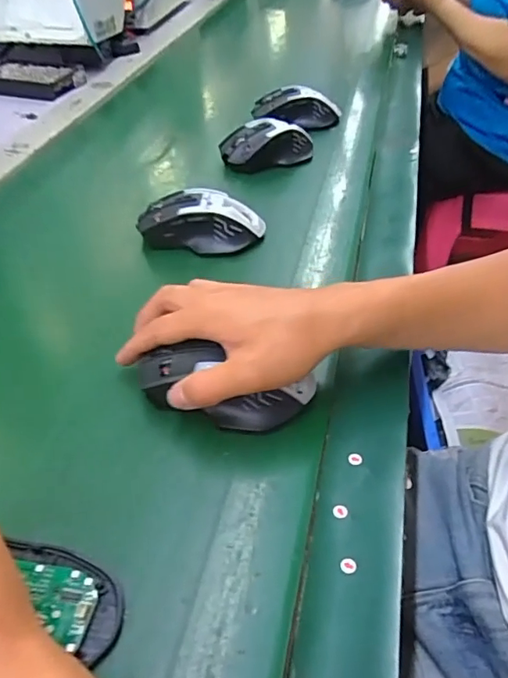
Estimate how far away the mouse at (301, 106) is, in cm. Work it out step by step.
Opposite edges: (257, 100), (340, 121)
Actual span ≈ 10.9 cm
Span in pixels = √((340 − 257)² + (121 − 100)²) = 86 px
Focal length ≈ 510 px
Distance from the camera = focal length × actual span / span in pixels = 510 × 10.9 / 86 = 64.6 cm
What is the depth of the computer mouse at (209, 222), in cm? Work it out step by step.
Opposite edges: (138, 216), (265, 233)
Actual span ≈ 12.0 cm
Span in pixels = √((265 − 138)² + (233 − 216)²) = 128 px
Distance from the camera = focal length × actual span / span in pixels = 510 × 12.0 / 128 = 47.8 cm
